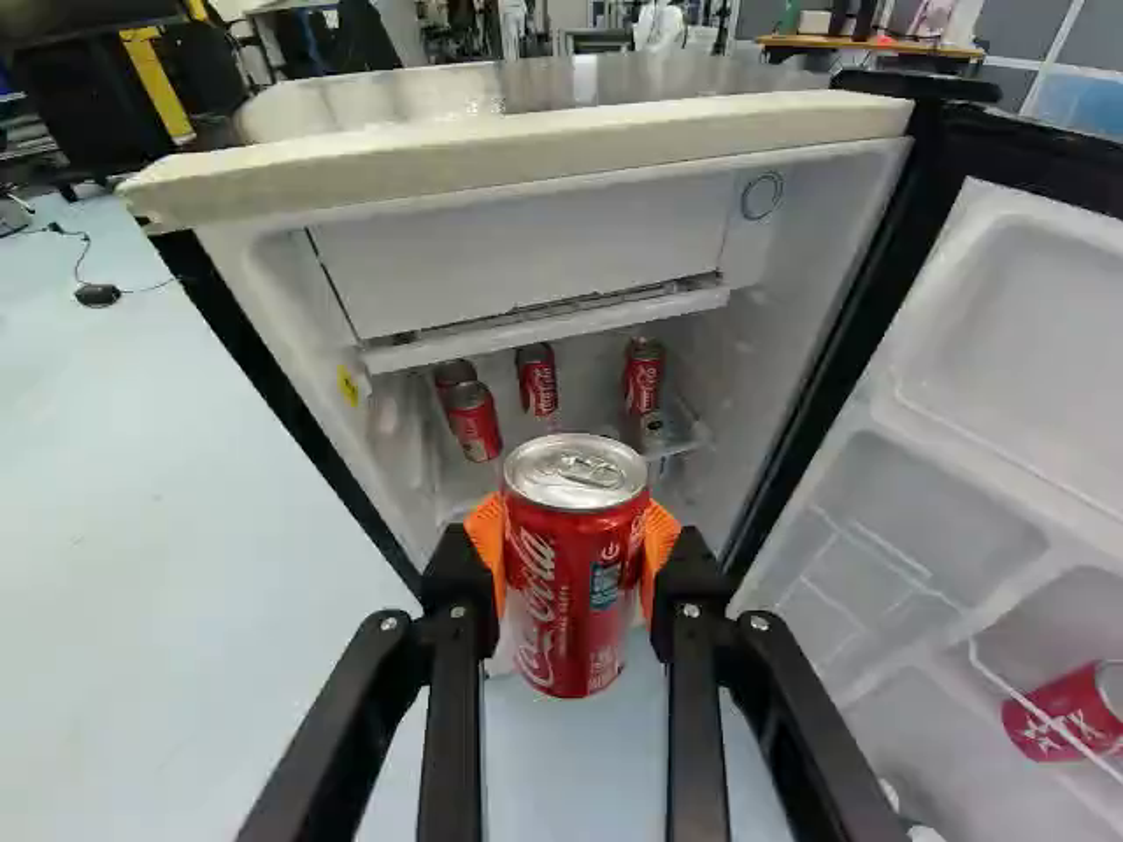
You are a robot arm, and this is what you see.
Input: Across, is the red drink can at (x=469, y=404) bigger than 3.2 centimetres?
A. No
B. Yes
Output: B. Yes
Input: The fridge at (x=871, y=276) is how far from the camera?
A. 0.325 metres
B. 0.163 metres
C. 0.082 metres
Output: A. 0.325 metres
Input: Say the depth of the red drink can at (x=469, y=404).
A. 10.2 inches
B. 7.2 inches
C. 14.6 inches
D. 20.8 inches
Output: D. 20.8 inches
